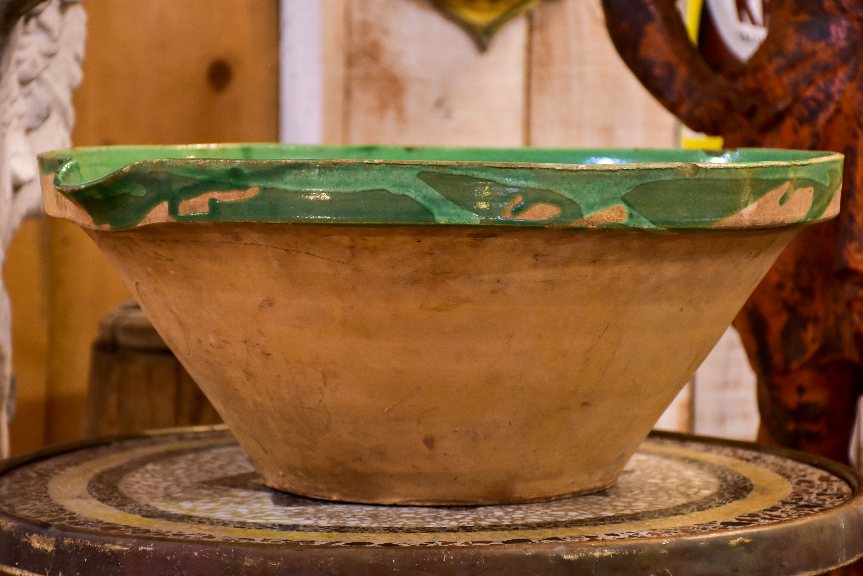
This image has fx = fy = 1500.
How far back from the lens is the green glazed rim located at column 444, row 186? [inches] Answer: 30.4 inches
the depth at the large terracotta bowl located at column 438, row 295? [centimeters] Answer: 81.8 centimeters
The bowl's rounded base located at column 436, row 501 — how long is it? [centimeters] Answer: 20.8 centimeters
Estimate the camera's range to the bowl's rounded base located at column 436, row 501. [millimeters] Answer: 899 millimeters
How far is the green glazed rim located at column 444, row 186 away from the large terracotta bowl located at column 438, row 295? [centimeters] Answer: 7.4 centimeters
